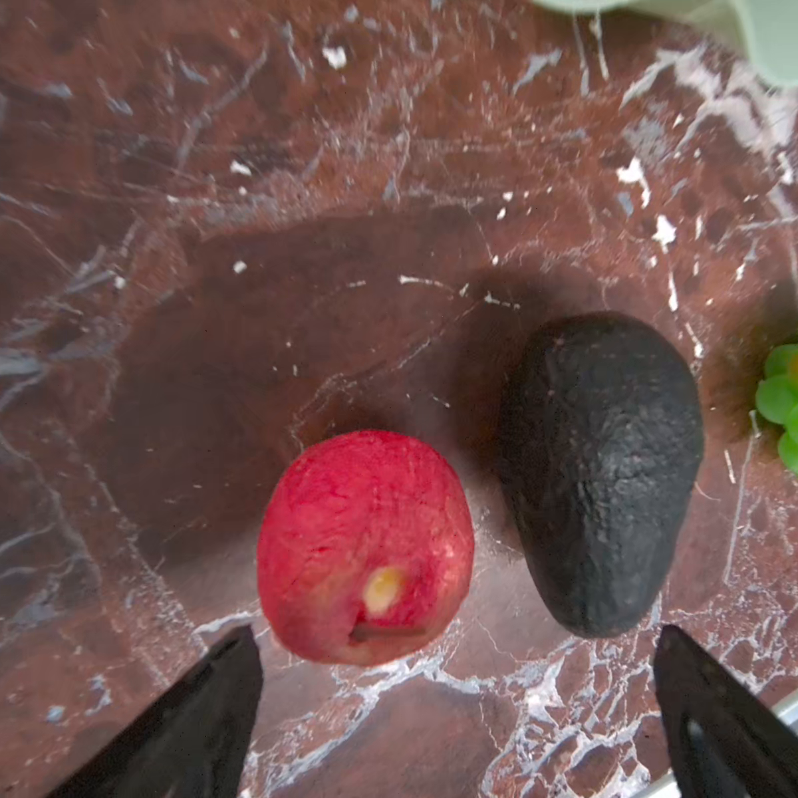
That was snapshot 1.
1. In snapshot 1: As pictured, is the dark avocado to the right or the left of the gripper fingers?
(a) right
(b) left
(a) right
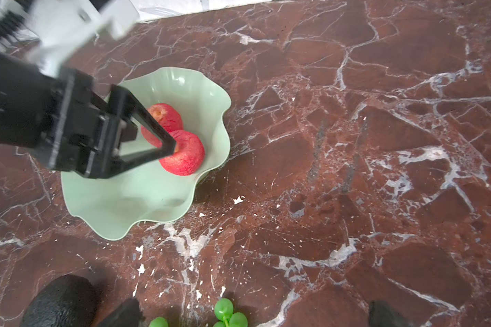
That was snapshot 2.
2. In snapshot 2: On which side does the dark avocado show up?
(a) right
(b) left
(b) left
